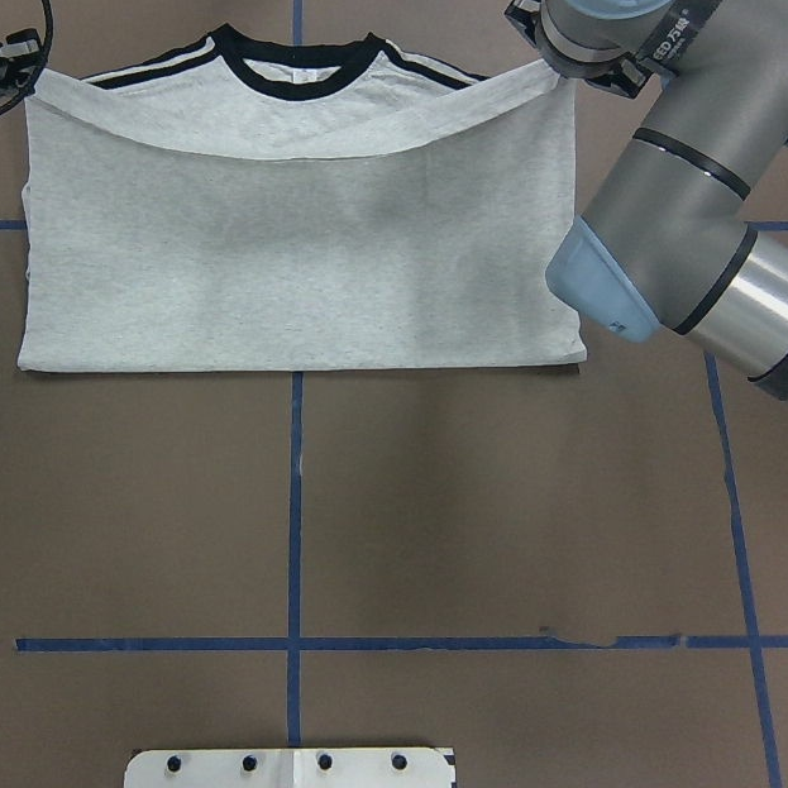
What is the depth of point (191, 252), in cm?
87.8
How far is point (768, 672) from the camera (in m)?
0.757
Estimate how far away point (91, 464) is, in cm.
81.3
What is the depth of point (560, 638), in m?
0.763
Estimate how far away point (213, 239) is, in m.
0.884
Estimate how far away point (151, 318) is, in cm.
85.5
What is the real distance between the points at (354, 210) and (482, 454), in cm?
27.0
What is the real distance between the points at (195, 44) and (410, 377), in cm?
44.4
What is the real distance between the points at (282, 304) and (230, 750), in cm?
39.5
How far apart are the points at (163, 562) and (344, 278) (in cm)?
31.7
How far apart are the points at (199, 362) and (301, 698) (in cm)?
31.1
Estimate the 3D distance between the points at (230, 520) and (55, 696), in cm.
20.3
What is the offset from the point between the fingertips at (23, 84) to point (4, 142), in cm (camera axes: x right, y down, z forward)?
-7.3, 1.7, 15.9
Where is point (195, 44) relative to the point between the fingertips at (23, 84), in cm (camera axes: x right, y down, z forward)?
12.2, -10.0, 20.3
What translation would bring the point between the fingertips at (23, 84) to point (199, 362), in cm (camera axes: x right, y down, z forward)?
14.5, 24.5, 6.6
